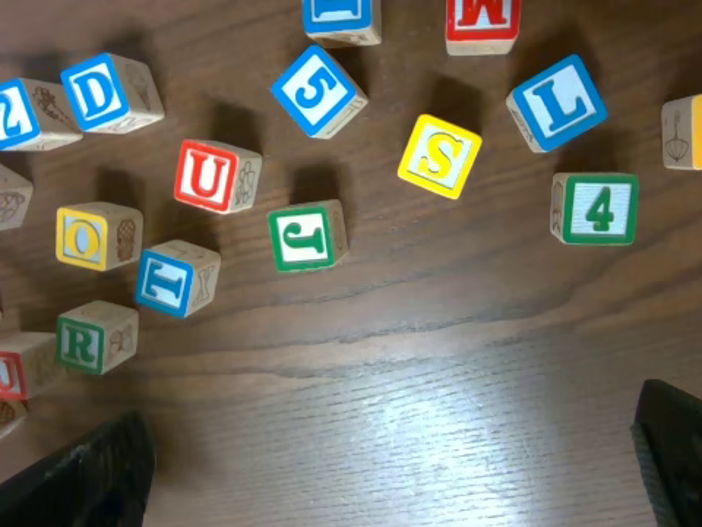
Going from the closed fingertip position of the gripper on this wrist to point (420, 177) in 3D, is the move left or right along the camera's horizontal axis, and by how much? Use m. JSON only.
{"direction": "right", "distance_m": 0.026}

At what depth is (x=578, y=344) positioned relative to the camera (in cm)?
24.2

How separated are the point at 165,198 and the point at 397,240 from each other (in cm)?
13.4

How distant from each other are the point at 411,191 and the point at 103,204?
0.571 feet

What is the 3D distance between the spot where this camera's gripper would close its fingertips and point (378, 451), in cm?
20.2

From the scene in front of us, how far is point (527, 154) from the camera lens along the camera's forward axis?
22.8 cm

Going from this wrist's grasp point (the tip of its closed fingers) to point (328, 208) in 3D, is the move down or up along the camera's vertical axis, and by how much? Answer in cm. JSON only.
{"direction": "up", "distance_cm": 6.0}

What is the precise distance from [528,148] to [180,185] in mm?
172

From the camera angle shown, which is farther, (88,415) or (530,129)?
(88,415)

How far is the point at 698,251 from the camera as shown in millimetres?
219

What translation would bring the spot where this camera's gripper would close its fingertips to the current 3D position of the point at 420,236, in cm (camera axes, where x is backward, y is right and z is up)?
(-15.3, 3.1, 4.9)

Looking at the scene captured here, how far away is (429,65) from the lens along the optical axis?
0.750 ft

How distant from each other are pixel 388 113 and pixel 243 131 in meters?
0.078

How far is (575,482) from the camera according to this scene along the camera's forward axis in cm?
25.8

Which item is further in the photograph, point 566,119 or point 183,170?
point 183,170

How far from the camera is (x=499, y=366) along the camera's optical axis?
0.253 m

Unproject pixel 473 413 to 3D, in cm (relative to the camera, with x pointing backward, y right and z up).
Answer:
(-26.2, 6.9, -8.4)

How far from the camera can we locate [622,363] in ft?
0.783

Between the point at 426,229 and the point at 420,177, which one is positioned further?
the point at 426,229

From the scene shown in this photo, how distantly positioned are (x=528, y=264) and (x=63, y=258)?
0.247m

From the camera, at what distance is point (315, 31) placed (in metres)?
0.207

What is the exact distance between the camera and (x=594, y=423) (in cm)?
24.9

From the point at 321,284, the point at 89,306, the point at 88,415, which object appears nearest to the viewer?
the point at 321,284

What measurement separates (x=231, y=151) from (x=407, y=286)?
112mm

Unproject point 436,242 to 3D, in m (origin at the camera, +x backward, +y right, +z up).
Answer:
(-0.247, 0.045, 0.011)

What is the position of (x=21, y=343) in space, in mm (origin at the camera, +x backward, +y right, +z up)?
(-294, -197, -48)

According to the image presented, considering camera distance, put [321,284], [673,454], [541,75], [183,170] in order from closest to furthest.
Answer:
[673,454] < [541,75] < [183,170] < [321,284]
